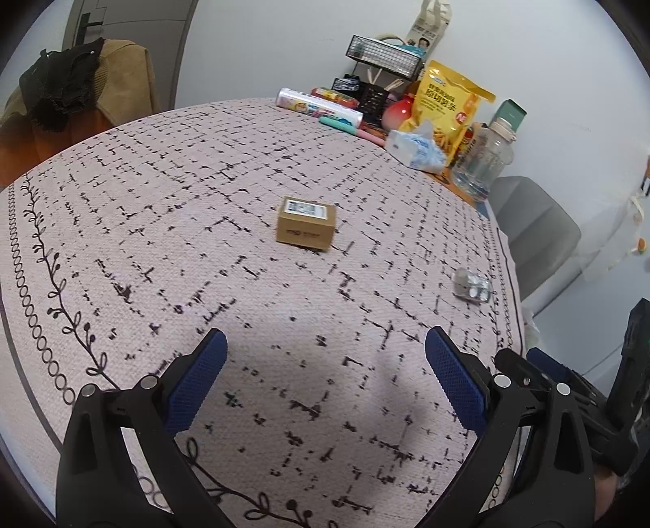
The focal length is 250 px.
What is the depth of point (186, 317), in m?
0.135
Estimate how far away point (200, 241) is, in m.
0.177
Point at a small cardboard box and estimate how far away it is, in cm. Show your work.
Location: (305, 224)
Edge pixels: (278, 218), (334, 229)
Apparent size = √((334 − 278)² + (229 − 218)²) = 57 px
Physical size ≈ 4.5 cm
Depth = focal length × physical size / apparent size = 250 × 4.5 / 57 = 19.7 cm
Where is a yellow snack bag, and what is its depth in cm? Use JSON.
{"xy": [447, 100], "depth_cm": 52.9}
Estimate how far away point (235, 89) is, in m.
1.080
